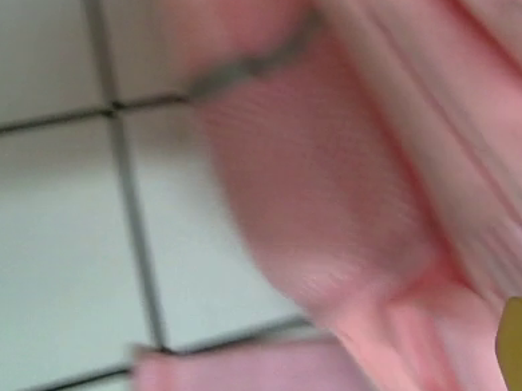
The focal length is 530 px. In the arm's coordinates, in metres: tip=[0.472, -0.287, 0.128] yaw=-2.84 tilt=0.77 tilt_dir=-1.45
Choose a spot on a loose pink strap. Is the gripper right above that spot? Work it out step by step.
Loose pink strap: pixel (257, 382)
Where the gripper would land: (180, 306)
Offset right in the image ≈ 0.030 m
Offset up in the image ≈ -0.027 m
Image right, in the arm's axes = (cos(yaw), sin(yaw)) = (cos(-2.84), sin(-2.84)) = (-0.955, -0.297)
Image up, in the arm's axes = (-sin(yaw), cos(yaw)) = (0.297, -0.955)
Move = offset right * image right + offset up * image up = 0.030 * (-0.955, -0.297) + (-0.027) * (0.297, -0.955) = (-0.037, 0.017) m
New position = tip + move = (0.472, -0.287) + (-0.037, 0.017) = (0.435, -0.270) m
Length of the move = sqrt((-0.037)^2 + 0.017^2) = 0.041 m
Lined up (within 0.02 m)? 0.041 >= 0.02, so no
